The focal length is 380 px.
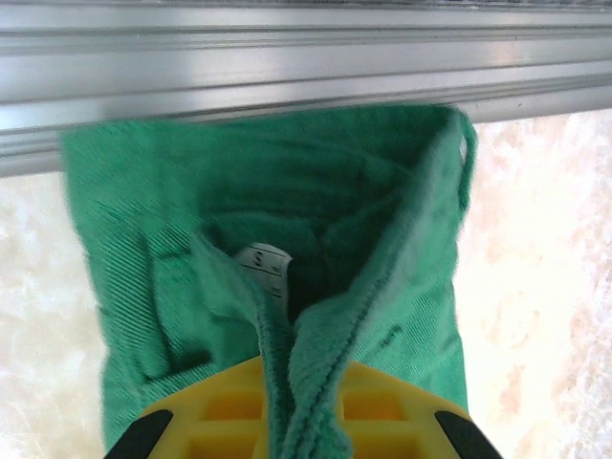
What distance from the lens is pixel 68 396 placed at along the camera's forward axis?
0.486 ft

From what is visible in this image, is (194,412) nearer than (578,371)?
Yes

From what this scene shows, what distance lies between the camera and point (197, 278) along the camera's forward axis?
135mm

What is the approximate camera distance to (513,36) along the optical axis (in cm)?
23.4

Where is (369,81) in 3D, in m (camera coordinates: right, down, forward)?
(0.035, -0.075, 0.185)

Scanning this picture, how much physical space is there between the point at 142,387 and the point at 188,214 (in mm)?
64

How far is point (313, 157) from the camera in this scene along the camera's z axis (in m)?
0.157

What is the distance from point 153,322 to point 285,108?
106mm

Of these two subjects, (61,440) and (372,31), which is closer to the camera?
(61,440)

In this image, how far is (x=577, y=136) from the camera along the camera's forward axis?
10.16 inches

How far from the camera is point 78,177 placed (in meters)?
0.121

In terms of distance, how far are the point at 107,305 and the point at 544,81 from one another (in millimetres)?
286

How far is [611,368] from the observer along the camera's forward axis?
37.3 centimetres

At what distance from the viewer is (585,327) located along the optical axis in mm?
329

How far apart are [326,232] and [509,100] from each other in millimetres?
166

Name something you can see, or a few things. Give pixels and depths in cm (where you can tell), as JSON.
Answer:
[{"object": "waistband", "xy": [306, 382]}, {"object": "white size label", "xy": [263, 263], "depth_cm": 13.2}, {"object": "aluminium frame rail", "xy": [287, 68], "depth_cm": 16.4}]

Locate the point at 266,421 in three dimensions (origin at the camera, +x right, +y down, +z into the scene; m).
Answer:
(-0.005, 0.030, 0.061)

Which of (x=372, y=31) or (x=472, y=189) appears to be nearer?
(x=372, y=31)
